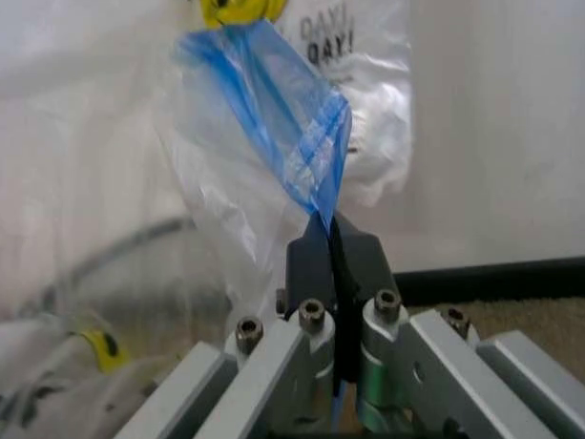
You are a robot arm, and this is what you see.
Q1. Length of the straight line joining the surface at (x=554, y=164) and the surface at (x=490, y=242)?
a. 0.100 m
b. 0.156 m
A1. a.

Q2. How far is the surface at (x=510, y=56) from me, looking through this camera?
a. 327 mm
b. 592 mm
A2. a.

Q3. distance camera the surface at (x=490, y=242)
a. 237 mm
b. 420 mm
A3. b.

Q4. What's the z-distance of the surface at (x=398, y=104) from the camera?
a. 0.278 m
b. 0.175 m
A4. a.

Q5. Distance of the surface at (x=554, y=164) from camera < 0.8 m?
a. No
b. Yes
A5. b.

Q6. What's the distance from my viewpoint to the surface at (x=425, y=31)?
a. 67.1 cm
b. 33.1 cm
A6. b.

